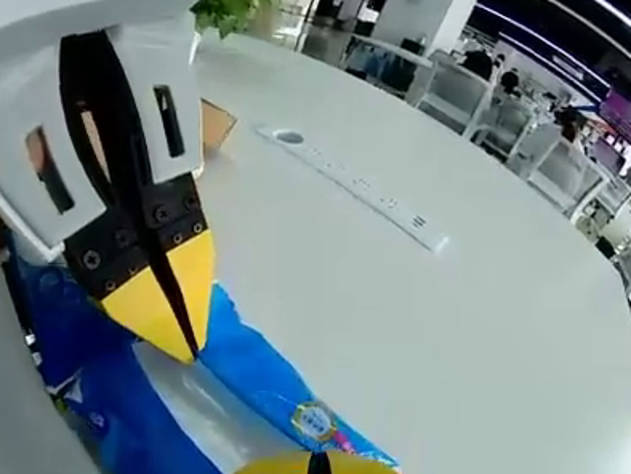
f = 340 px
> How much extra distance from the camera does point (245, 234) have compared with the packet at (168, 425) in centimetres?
Just about 18.2 centimetres.
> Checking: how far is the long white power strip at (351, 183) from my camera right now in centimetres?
Around 41.7 centimetres.
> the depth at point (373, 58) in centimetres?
Depth: 404.7 centimetres.
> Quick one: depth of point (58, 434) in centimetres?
Approximately 12.4 centimetres.
